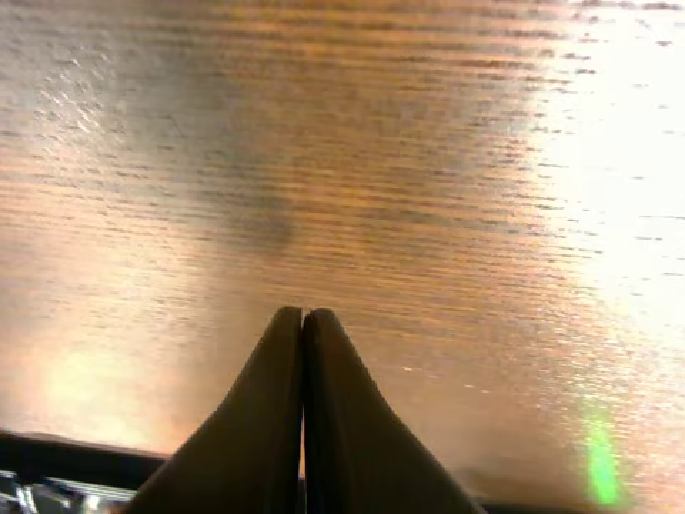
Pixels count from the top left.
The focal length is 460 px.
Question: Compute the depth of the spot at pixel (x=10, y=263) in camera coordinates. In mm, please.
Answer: That's 109 mm.

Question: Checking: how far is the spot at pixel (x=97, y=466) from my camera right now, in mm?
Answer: 296 mm from the camera.

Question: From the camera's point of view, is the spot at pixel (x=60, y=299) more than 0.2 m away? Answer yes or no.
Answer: no

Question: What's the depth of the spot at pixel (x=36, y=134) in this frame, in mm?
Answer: The spot at pixel (x=36, y=134) sits about 75 mm away.

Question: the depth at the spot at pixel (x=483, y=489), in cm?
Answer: About 26.8 cm.

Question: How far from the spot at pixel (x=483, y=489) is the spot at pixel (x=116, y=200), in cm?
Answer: Around 26.1 cm.

